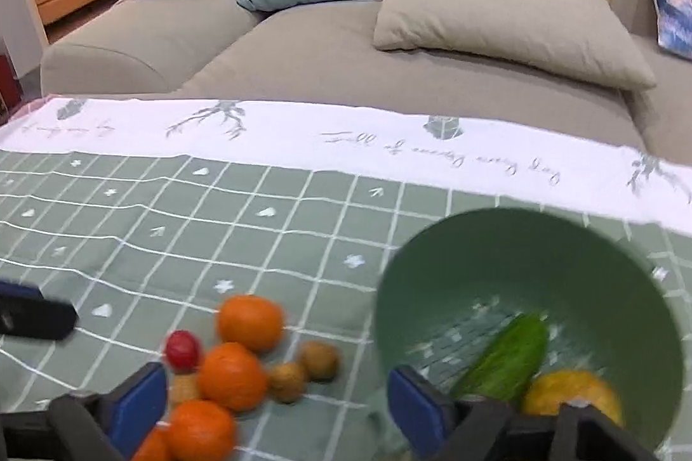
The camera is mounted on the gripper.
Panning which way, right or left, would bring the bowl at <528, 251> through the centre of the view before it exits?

right

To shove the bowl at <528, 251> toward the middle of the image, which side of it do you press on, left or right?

right

